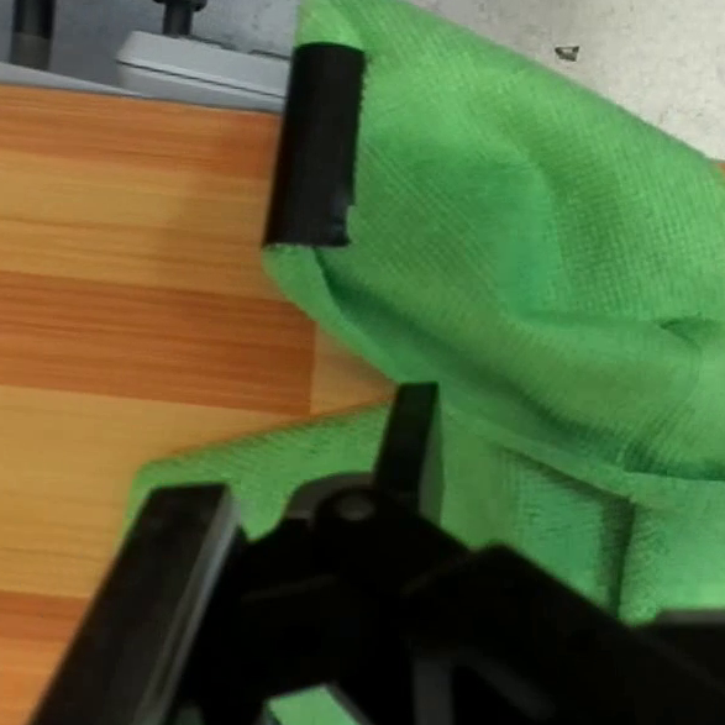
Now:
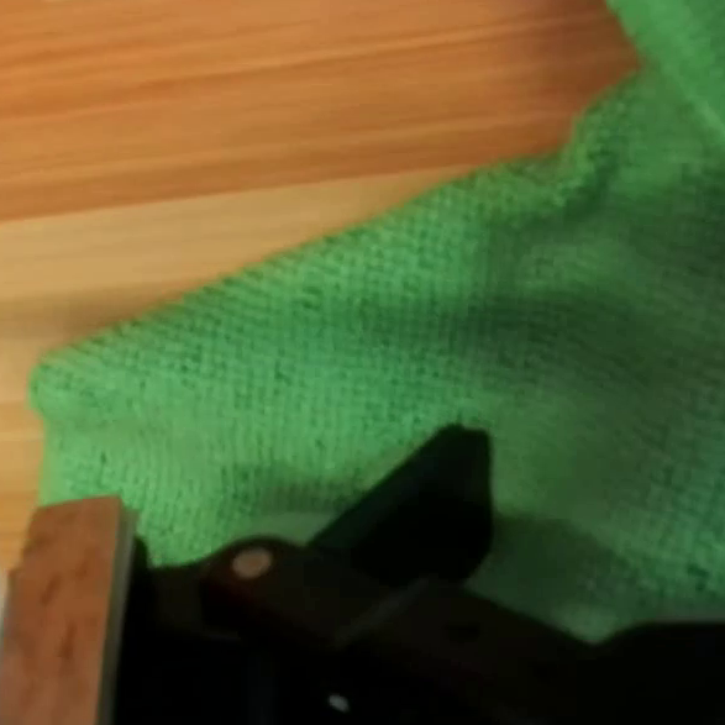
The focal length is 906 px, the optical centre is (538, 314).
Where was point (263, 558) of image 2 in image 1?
on the gripper
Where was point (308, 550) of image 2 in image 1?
on the gripper
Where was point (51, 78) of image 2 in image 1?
out of view
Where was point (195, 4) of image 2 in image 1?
out of view
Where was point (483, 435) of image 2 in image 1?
on the gripper
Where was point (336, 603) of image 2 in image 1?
on the gripper
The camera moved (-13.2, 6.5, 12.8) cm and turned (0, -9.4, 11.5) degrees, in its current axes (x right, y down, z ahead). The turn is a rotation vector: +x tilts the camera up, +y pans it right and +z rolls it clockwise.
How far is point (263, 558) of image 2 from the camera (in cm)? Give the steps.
Match in image 1: it moves with the camera, so can't triangulate
Depth ≈ 10.3 cm
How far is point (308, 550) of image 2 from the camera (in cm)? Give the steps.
Match in image 1: it moves with the camera, so can't triangulate
Depth ≈ 10.4 cm
